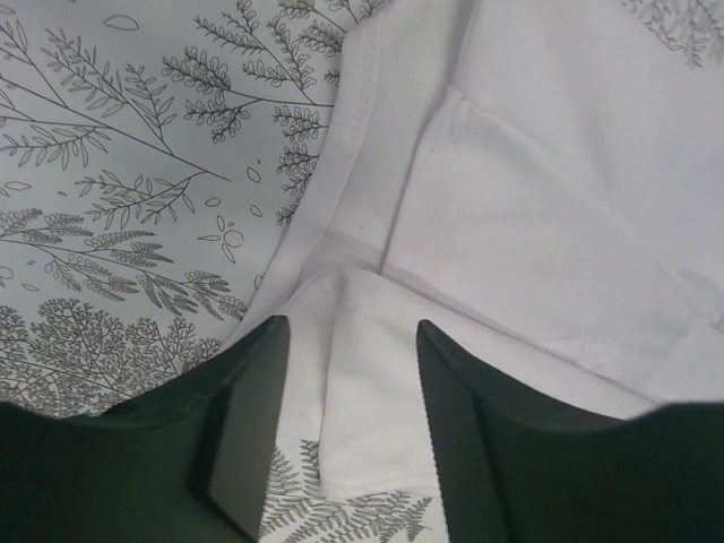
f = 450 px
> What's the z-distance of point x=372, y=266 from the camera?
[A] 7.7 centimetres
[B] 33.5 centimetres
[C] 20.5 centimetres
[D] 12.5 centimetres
C
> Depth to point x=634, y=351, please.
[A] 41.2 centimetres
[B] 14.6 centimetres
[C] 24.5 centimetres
C
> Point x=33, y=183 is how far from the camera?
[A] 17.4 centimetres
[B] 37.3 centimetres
A
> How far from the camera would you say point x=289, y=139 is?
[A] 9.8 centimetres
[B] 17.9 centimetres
B
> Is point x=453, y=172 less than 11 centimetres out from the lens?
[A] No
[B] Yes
A
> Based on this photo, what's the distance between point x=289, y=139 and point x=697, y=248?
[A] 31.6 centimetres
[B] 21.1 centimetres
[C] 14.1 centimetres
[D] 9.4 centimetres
B
